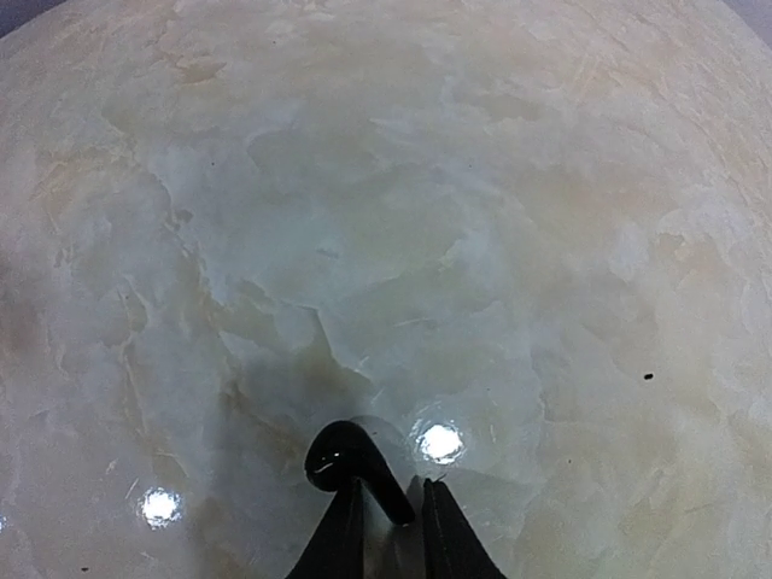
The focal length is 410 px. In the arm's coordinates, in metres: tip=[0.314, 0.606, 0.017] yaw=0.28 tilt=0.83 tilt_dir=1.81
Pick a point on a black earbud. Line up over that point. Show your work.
Black earbud: at (341, 455)
Spot straight below the gripper: (392, 499)
Error right in the picture: about -0.012 m
Error up in the picture: about 0.012 m
Picture right, in the arm's axes = (cos(yaw), sin(yaw)) = (cos(0.28), sin(0.28)) = (0.961, 0.276)
Picture up, in the arm's axes = (-sin(yaw), cos(yaw)) = (-0.276, 0.961)
Move = error right * picture right + error up * picture up = -0.012 * (0.961, 0.276) + 0.012 * (-0.276, 0.961) = (-0.015, 0.008) m
Goal = tip + move = (0.314, 0.606) + (-0.015, 0.008) = (0.299, 0.614) m
Distance to move = sqrt((-0.015)^2 + 0.008^2) = 0.017 m
Already lined up (within 0.02 m)? 0.017 < 0.02, so yes
